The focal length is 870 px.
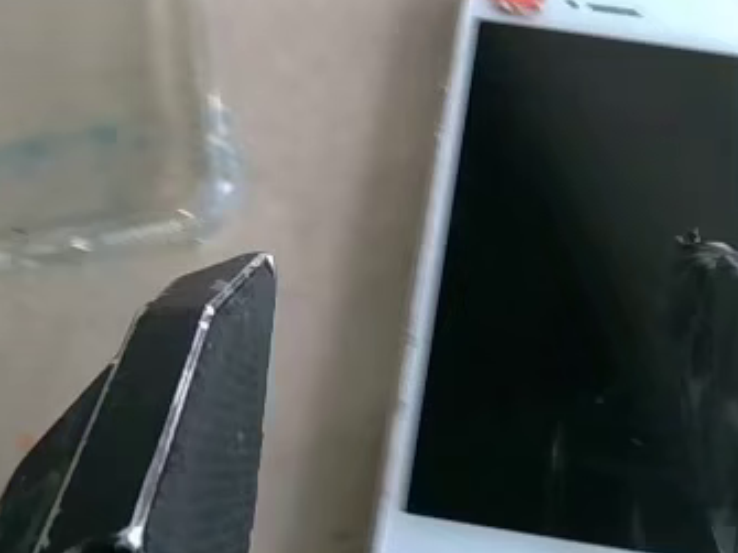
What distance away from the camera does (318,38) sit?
0.164 m

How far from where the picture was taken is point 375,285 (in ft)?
0.468

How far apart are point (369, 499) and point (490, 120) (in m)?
0.066

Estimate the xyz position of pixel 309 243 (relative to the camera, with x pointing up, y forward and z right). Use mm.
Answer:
(6, 146, -10)

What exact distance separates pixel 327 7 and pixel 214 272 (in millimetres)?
93

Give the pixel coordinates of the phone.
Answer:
(587, 278)

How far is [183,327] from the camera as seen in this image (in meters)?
0.075

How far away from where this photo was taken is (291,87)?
0.160 meters

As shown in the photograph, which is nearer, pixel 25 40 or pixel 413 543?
pixel 413 543

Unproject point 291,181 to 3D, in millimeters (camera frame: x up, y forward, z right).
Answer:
(17, 152, -13)

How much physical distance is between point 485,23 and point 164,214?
0.221 feet

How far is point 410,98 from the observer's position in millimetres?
158

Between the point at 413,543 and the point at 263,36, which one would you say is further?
the point at 263,36

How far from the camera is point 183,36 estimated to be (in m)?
0.165

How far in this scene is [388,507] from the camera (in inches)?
4.89

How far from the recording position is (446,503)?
0.124m

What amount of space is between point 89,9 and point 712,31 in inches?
4.69
